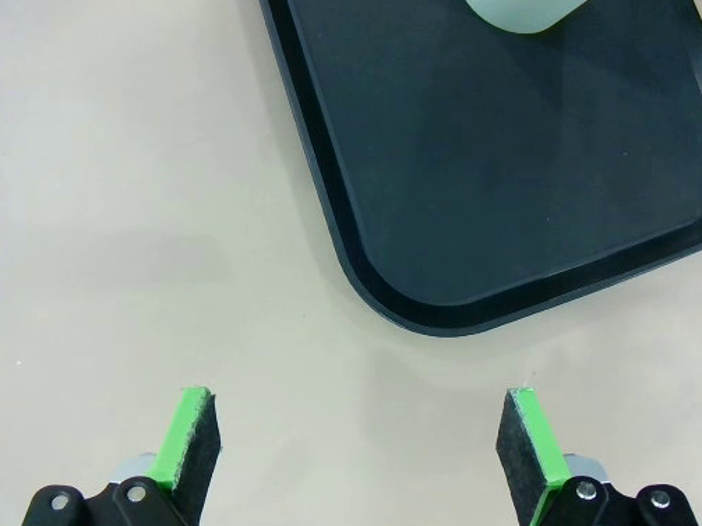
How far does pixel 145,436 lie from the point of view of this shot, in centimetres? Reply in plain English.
Maybe 26.8 cm.
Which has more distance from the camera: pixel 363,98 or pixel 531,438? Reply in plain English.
It's pixel 363,98.
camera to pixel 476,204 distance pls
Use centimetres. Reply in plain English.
26.0 cm.
